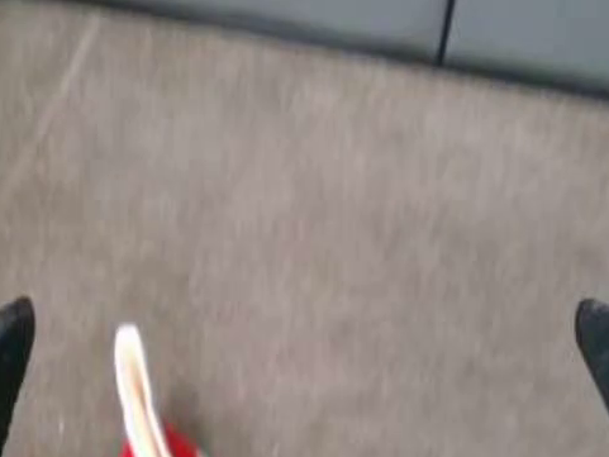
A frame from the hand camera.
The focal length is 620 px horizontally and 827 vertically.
| camera range to point (146, 171) | 57 cm |
| point (322, 299) distance from lens | 50 cm |
| farther item, point (118, 25) vs point (77, 429) | point (118, 25) |
| camera-to-point (196, 231) distance | 54 cm |
| point (481, 37) camera depth | 66 cm |
| point (485, 418) distance from lens | 45 cm |
| dist point (196, 231) to point (485, 418) | 26 cm |
